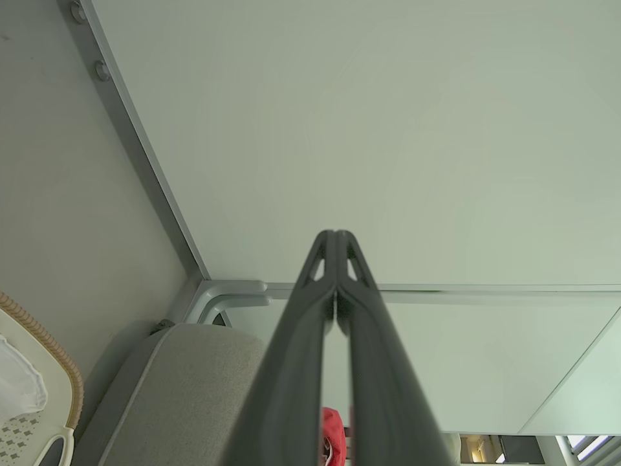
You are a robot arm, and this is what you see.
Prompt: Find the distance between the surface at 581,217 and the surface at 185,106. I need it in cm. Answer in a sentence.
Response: The actual distance between the surface at 581,217 and the surface at 185,106 is close to 86 centimeters.

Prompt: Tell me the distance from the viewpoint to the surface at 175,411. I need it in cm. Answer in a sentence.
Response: The photo places the surface at 175,411 at a depth of 57 centimeters.

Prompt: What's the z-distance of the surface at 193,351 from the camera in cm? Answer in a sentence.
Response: The z-distance from the camera to the surface at 193,351 is 69 centimeters.

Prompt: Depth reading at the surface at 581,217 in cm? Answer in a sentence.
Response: The photo places the surface at 581,217 at a depth of 64 centimeters.

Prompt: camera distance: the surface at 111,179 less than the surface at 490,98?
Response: Nope.

